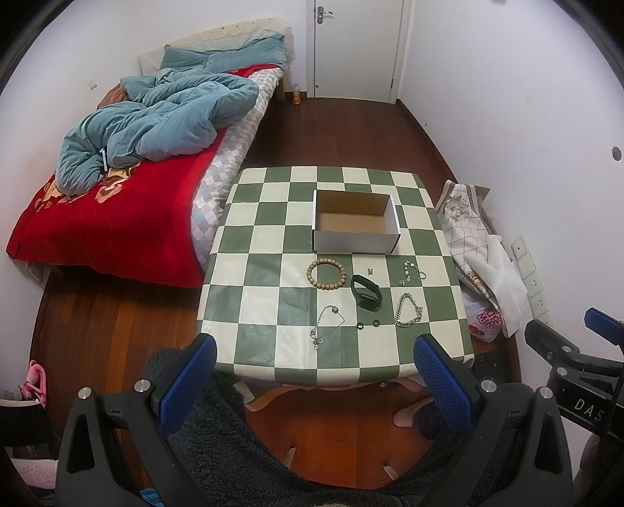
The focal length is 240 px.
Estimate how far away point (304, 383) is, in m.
0.400
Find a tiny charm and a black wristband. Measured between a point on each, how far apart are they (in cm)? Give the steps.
Tiny charm: pixel (371, 270), depth ~ 50.1 cm
Black wristband: pixel (365, 291), depth ~ 47.8 cm
Difference across the image ~ 4.6 cm
Depth difference = 50.1 - 47.8 = 2.3 cm
Straight-line distance = sqrt(difference across the image**2 + depth difference**2) = sqrt(4.6**2 + 2.3**2) = 5.1 cm
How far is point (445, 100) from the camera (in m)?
1.177
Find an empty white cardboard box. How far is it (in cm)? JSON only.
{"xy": [355, 224], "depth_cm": 56.6}
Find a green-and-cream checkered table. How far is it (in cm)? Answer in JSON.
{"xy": [272, 289], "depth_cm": 47.9}
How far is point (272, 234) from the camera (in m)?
0.550
